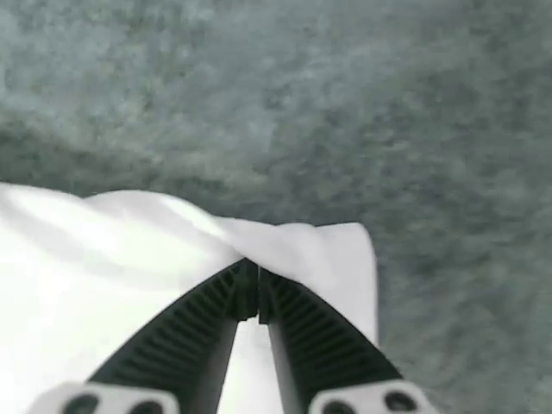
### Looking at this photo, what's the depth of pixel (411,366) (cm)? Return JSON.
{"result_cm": 14.0}

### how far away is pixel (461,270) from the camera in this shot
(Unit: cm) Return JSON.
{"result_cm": 12.9}

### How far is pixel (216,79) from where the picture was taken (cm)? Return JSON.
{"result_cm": 11.1}

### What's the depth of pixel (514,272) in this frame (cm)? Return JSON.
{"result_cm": 12.9}

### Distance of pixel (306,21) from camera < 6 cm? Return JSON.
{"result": false}

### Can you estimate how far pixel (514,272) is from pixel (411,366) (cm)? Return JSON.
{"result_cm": 4.8}

